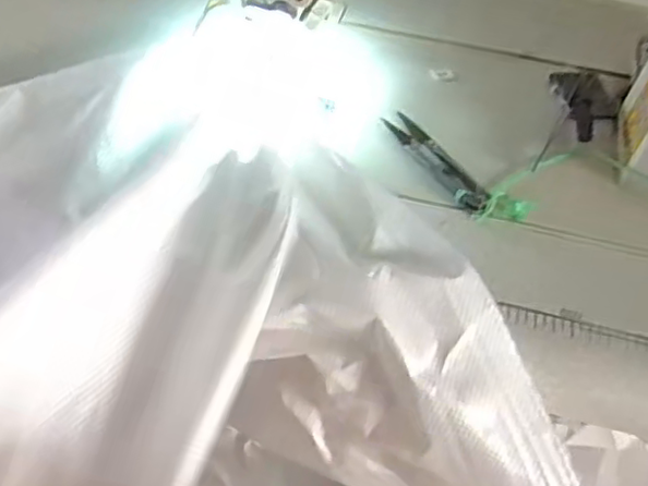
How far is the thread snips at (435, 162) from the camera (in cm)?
46.7
